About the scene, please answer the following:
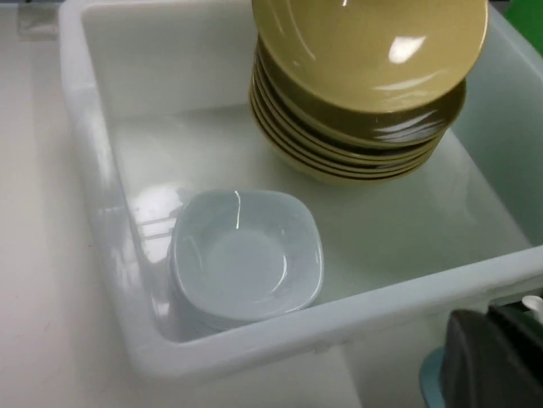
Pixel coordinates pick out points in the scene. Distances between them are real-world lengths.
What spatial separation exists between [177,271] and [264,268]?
0.074 m

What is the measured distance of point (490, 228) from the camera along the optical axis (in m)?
0.590

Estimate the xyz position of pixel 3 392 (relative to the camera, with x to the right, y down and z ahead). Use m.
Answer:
(-0.223, 0.158, 0.439)

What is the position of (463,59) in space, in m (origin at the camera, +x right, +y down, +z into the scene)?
(0.174, -0.131, 0.461)

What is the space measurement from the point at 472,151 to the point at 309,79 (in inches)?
11.39

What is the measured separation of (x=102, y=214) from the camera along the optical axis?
0.381 metres

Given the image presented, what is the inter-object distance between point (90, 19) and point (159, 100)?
12.5cm

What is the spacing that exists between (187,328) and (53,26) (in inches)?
19.80

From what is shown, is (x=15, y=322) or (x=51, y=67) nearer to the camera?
(x=15, y=322)

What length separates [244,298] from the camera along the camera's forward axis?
40.3 cm

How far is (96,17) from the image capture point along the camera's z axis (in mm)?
521

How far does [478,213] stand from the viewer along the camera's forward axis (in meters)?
0.602

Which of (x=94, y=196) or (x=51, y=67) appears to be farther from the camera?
(x=51, y=67)

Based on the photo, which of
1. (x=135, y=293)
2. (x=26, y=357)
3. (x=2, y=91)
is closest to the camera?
(x=135, y=293)

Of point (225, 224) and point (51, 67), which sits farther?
point (51, 67)

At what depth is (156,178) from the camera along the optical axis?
583mm

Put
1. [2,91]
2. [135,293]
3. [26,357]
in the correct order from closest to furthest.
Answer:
[135,293] → [26,357] → [2,91]

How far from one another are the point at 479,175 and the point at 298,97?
29.8 centimetres

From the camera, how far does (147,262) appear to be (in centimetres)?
51.8

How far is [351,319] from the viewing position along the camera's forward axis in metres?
0.355

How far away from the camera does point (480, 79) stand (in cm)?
60.7

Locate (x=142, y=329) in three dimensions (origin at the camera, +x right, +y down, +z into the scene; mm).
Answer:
(-82, 81, 334)
